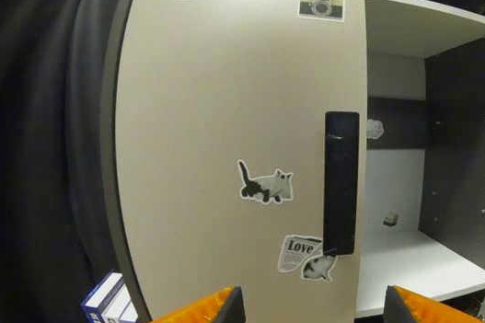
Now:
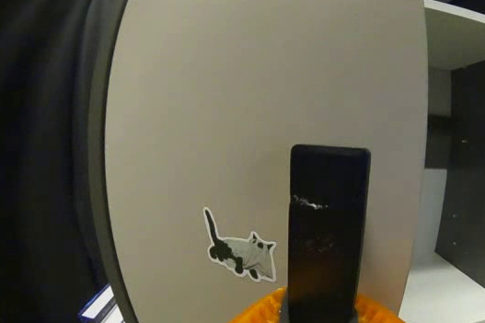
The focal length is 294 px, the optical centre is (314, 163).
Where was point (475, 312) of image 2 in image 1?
[458, 281]
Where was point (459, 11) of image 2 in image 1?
[429, 4]
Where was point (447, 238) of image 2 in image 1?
[429, 215]
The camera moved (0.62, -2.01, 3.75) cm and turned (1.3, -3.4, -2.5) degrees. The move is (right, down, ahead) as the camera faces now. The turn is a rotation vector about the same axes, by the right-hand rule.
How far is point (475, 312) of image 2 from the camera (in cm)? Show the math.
Same point in image 1: (458, 281)
Lens distortion: too large to triangulate
Depth by eye ≈ 33.8 cm
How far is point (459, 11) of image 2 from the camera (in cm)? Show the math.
Same point in image 1: (429, 4)
Lens distortion: too large to triangulate
Depth by eye ≈ 25.9 cm
